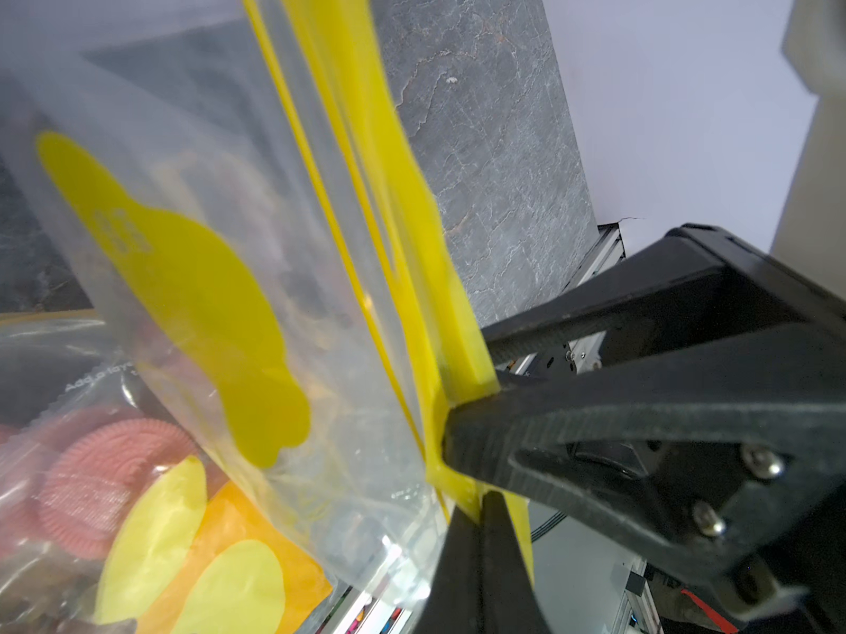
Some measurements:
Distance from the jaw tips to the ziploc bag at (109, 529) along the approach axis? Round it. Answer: About 2 cm.
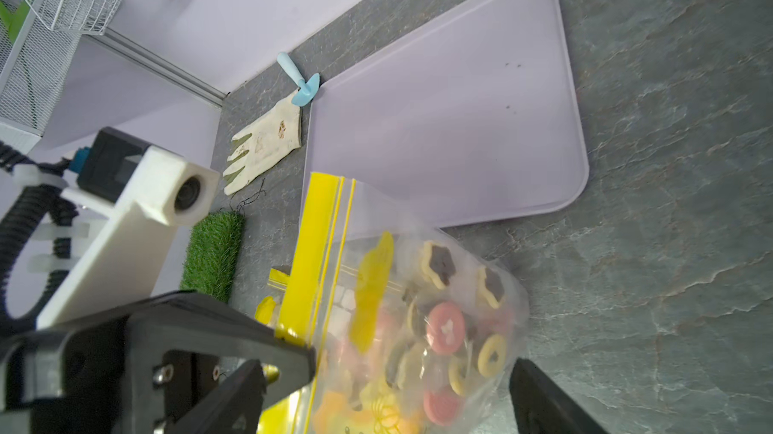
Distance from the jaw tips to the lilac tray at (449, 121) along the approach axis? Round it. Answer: About 30 cm.
